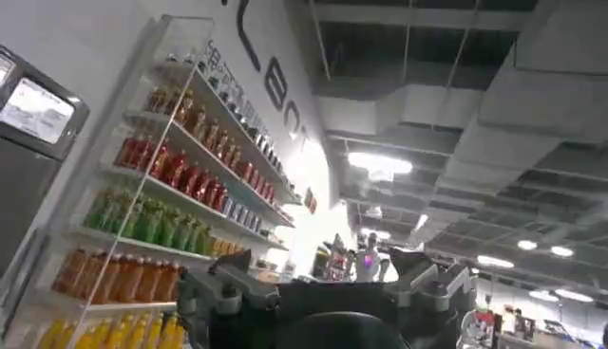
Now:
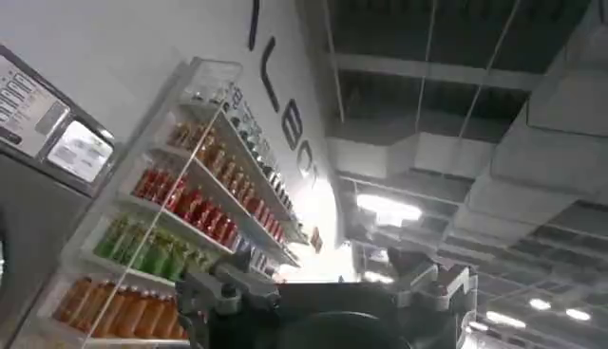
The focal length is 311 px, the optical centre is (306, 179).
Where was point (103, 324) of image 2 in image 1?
[102, 292]
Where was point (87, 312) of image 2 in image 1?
[85, 281]
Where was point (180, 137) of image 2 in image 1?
[157, 101]
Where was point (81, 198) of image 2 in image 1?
[47, 161]
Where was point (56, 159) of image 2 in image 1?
[10, 120]
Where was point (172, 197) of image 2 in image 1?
[155, 164]
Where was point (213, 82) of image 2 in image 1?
[185, 40]
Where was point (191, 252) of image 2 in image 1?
[183, 219]
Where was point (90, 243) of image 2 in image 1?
[78, 216]
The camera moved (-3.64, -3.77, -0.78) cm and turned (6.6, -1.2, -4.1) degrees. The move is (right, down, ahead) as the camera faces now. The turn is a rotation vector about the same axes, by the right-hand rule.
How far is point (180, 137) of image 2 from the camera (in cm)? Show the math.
In image 1: (157, 101)
Lens distortion: small
Without the rotation = (157, 101) rotated by (-6.6, 1.2, 4.1) degrees = (173, 129)
Parallax in y = 129 - 137 = -8 px, too small to triangulate
Depth ~ 157.9 cm
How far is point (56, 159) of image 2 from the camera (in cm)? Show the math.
In image 1: (10, 120)
Lens distortion: small
Without the rotation = (10, 120) rotated by (-6.6, 1.2, 4.1) degrees = (31, 137)
Parallax in x = 31 - 56 = -25 px
Pixels from centre = 31 - 306 = -275 px
Depth = (focal length * move right - pixels from centre * move ahead) / parallax = (311 * (-3.64) - (-275) * (-0.78)) / (-25) = (-1132.04 - 214.5) / (-25) = -1346.54 / (-25) = 53.9 cm
